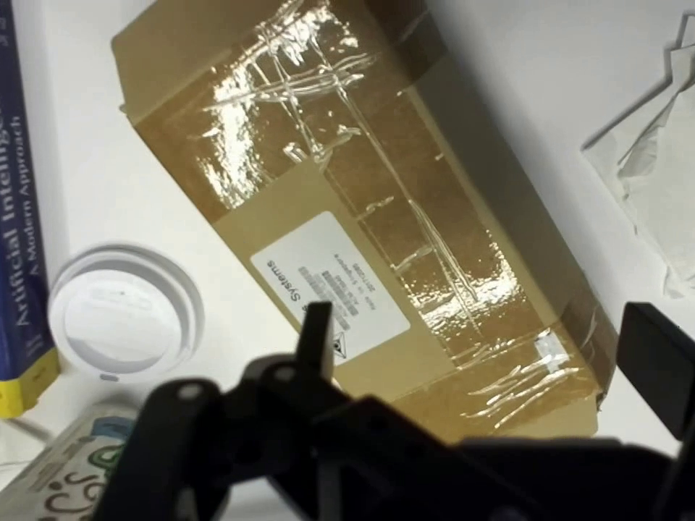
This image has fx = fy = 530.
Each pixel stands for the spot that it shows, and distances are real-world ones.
distance point (x=295, y=276) to point (x=428, y=392) ... 9.3 centimeters
camera range to point (x=257, y=56) ... 22.2 centimeters
point (x=295, y=276) range from camera ... 26.2 centimeters
point (x=631, y=405) distance to camera ... 34.6 centimeters
depth to point (x=57, y=279) ... 32.5 centimeters
shallower of point (x=428, y=392) and point (x=41, y=422) ... point (x=428, y=392)
point (x=436, y=210) camera range ... 24.2 centimeters
